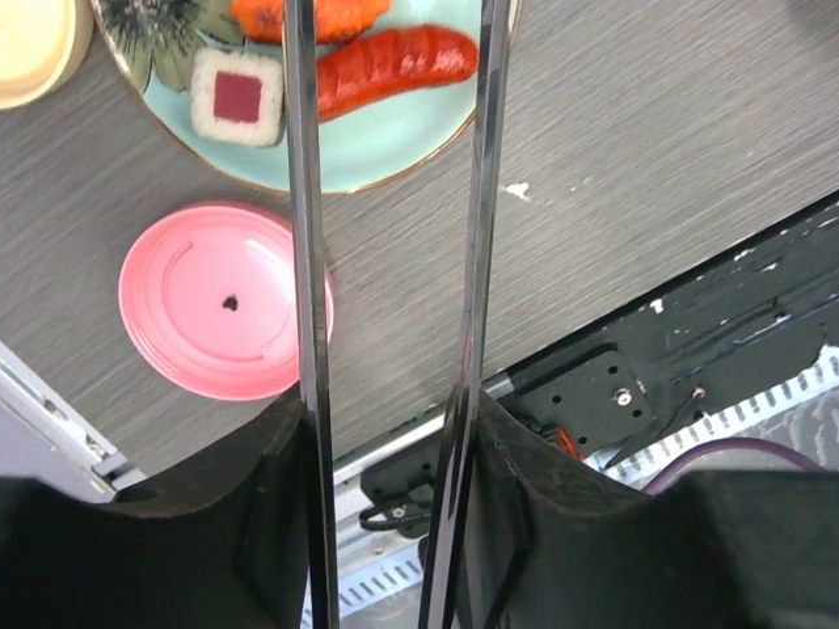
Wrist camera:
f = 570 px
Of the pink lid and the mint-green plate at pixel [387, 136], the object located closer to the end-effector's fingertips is the mint-green plate.
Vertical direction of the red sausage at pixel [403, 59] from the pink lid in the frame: up
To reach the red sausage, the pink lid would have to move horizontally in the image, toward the right.
